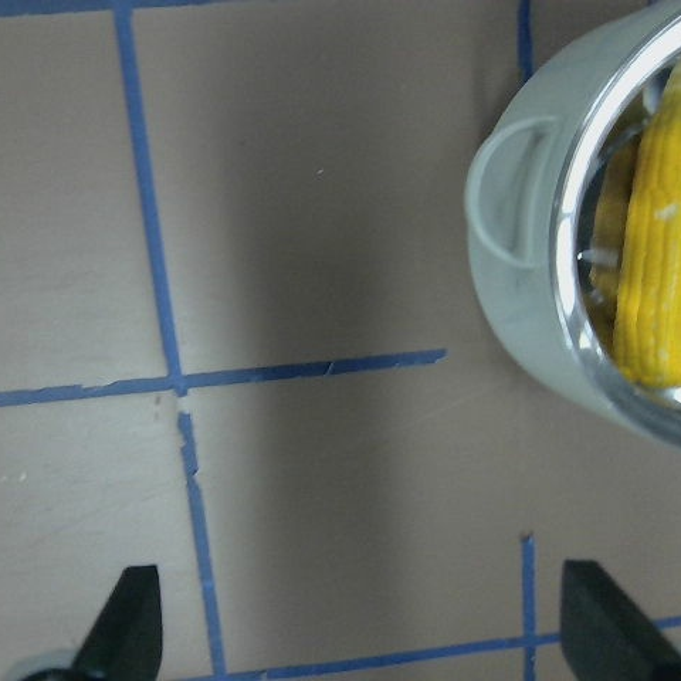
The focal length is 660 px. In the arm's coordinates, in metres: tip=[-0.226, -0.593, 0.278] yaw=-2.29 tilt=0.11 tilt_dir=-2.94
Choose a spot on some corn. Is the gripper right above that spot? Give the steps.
Corn: at (677, 205)
Going straight down, the gripper lands at: (289, 353)
Error right in the image ≈ 0.202 m
Error up in the image ≈ 0.092 m
Image right, in the arm's axes = (cos(yaw), sin(yaw)) = (cos(-2.29), sin(-2.29)) = (-0.659, -0.752)
Image up, in the arm's axes = (-sin(yaw), cos(yaw)) = (0.752, -0.659)
Move = error right × image right + error up × image up = 0.202 × (-0.659, -0.752) + 0.092 × (0.752, -0.659) = (-0.064, -0.213) m
New position = tip + move = (-0.226, -0.593) + (-0.064, -0.213) = (-0.290, -0.806) m
Length of the move = √((-0.064)² + (-0.213)²) = 0.222 m
Lined up (within 0.02 m)? 0.222 ≥ 0.02, so no
